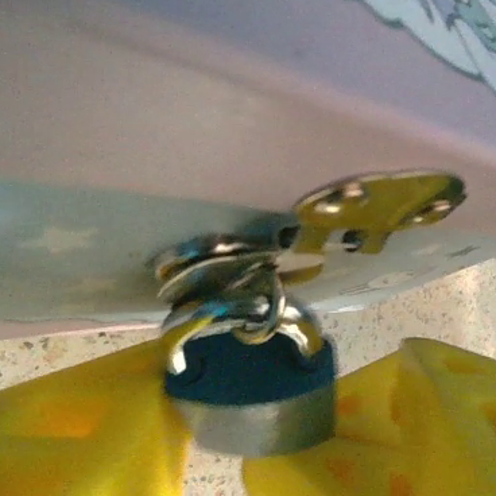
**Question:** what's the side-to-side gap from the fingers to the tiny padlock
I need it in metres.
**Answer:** left 0.006 metres

